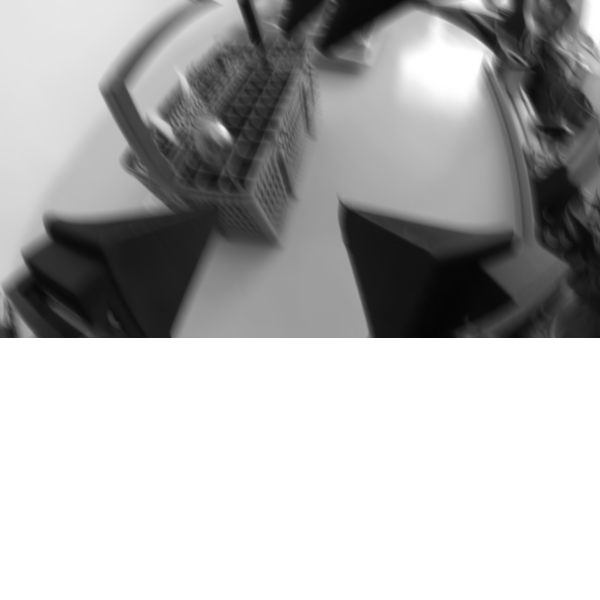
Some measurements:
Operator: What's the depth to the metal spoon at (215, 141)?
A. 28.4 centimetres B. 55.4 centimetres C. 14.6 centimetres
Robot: C.
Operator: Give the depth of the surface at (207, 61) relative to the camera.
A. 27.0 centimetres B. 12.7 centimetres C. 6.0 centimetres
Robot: A.
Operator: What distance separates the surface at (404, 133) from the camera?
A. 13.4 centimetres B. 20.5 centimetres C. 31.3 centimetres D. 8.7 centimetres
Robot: C.
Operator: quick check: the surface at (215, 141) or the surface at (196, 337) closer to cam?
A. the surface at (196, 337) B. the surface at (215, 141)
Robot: B.
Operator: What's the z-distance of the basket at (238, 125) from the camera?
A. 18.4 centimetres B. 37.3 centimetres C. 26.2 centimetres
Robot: A.
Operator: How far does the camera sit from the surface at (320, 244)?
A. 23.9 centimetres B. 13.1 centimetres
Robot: A.
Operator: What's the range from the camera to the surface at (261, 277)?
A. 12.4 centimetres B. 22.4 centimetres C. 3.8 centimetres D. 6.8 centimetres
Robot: B.
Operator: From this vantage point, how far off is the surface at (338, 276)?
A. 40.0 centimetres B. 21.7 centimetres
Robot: B.
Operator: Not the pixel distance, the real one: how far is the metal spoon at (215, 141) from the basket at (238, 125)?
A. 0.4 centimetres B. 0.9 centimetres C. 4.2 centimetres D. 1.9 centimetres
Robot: C.
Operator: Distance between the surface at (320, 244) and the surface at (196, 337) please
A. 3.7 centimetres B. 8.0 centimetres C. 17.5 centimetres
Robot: C.
